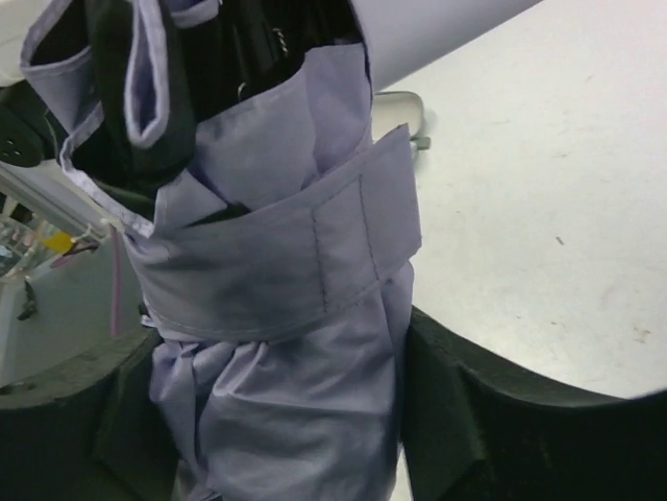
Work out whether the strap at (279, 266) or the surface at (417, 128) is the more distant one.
The surface at (417, 128).
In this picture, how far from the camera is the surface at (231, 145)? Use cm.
8.3 cm.
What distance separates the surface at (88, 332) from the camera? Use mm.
735 mm.
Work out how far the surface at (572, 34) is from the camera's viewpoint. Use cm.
68.3 cm.
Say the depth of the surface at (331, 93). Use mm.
96 mm.
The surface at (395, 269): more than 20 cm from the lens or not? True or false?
False.
